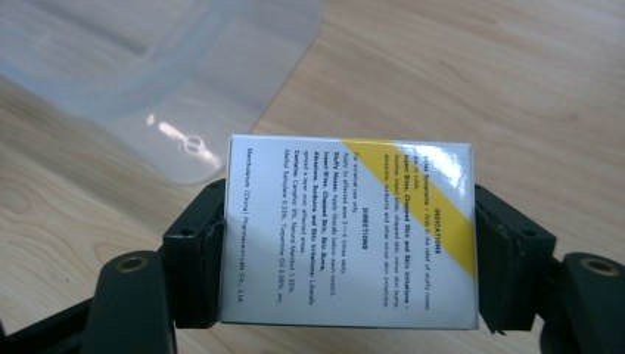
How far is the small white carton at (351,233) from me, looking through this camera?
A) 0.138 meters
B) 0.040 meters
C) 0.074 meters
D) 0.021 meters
C)
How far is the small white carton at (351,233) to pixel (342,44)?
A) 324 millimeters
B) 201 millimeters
B)
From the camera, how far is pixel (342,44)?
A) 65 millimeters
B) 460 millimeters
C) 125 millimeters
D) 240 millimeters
D)
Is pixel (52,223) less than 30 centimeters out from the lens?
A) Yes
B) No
A)
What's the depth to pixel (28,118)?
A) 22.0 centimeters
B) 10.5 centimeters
A)
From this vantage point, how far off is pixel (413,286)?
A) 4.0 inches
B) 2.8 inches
B)
